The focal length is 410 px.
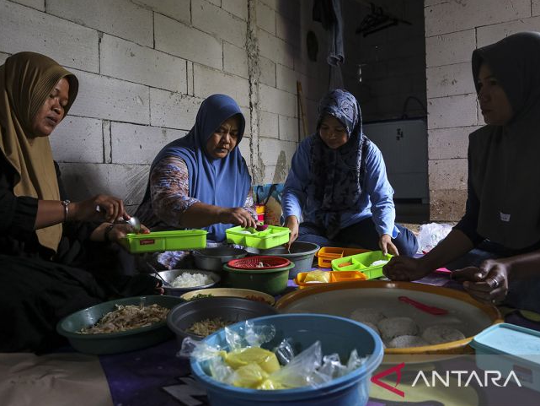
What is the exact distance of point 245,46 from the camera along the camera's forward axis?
3.87 metres

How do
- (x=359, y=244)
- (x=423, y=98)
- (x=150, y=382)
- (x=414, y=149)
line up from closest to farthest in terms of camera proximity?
(x=150, y=382) < (x=359, y=244) < (x=414, y=149) < (x=423, y=98)

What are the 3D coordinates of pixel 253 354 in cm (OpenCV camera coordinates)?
(-3, 26, 70)

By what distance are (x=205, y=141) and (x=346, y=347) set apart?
5.60 ft

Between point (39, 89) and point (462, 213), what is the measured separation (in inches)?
146

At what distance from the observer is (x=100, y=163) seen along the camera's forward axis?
2523 mm

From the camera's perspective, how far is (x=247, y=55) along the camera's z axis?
12.8ft

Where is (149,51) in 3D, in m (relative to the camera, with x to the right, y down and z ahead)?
(-0.83, -1.04, 2.81)

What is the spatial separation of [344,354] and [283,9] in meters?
4.46

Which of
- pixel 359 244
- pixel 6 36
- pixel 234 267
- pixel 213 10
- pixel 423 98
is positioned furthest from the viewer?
pixel 423 98

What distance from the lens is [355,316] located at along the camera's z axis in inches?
46.3

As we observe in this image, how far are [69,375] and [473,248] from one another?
1547 mm

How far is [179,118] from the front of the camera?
3.08m

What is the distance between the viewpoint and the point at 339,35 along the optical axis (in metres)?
4.63

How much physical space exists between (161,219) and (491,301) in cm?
154

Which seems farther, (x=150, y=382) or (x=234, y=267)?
(x=234, y=267)

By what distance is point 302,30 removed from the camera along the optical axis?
489cm

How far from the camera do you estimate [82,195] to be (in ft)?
7.94

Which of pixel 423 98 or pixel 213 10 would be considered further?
pixel 423 98

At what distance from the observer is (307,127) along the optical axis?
5.06 meters

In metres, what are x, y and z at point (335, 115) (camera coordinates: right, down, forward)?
(0.39, -0.52, 2.39)

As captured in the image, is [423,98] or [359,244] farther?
[423,98]

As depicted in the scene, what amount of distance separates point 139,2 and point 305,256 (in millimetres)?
2100
